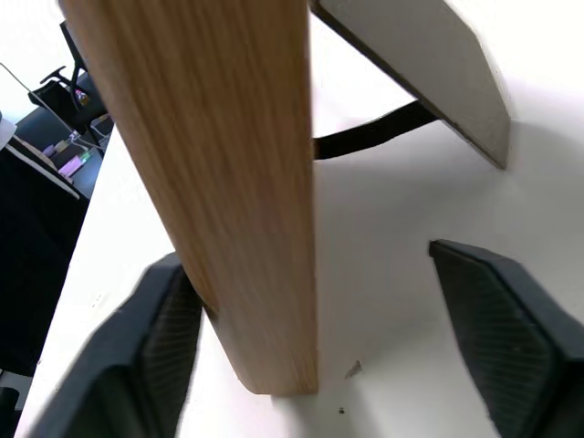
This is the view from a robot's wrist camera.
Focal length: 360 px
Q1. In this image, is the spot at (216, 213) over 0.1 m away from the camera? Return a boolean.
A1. False

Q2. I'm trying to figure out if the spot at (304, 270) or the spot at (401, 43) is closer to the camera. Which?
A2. The spot at (304, 270) is nearer the lens.

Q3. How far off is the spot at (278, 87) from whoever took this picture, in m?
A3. 0.052 m from the camera.

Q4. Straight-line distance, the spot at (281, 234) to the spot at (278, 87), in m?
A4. Best guess: 0.026 m.

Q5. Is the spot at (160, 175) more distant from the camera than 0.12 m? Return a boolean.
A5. False

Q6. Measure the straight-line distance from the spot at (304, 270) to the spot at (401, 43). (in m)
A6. About 0.065 m, straight-line.

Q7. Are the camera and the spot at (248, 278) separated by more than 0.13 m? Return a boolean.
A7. False

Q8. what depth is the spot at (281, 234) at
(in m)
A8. The depth is 0.066 m.

